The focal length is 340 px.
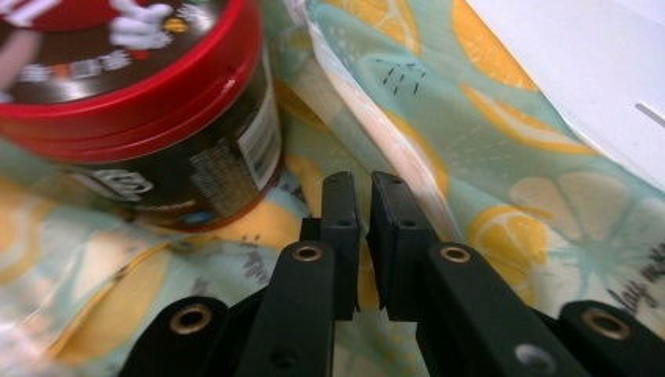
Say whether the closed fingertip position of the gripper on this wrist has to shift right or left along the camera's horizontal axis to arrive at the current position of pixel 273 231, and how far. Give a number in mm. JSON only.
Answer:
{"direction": "left", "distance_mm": 27}

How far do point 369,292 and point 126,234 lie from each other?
0.07m

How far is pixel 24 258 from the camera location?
86mm

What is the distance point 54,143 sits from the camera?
0.06m

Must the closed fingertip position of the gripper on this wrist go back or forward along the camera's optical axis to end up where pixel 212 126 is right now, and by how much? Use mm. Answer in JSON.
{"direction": "back", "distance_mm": 37}

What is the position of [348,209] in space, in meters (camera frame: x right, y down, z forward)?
(0.004, 0.005, 0.082)

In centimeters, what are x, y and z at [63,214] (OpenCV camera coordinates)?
(-7.2, 0.7, 9.1)

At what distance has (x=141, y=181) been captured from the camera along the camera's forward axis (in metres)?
0.08

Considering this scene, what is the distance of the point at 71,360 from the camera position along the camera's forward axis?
8.1 cm

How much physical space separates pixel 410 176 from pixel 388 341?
4.5 cm

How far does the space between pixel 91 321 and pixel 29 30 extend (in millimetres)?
65

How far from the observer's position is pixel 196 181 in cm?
8.8

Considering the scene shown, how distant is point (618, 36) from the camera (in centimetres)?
16.2

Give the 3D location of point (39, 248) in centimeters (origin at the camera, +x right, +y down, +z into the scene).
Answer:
(-7.5, 1.6, 8.7)

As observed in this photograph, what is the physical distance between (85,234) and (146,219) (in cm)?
1.6

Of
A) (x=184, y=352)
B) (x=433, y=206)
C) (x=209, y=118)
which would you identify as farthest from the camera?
(x=433, y=206)

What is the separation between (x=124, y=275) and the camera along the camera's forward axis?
0.09 metres

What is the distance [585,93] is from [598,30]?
0.132 feet

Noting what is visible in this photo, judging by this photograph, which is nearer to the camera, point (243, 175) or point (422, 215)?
point (422, 215)

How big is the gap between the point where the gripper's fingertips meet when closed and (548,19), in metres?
0.14

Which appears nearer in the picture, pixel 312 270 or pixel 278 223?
pixel 312 270

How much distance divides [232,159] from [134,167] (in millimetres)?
24

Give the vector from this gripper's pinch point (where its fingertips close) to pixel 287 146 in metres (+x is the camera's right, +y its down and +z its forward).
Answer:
(-0.024, -0.021, 0.008)

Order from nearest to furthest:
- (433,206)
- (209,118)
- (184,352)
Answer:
1. (184,352)
2. (209,118)
3. (433,206)

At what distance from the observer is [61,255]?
0.09 metres

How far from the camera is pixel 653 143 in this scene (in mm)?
140

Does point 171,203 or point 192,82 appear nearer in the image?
point 192,82
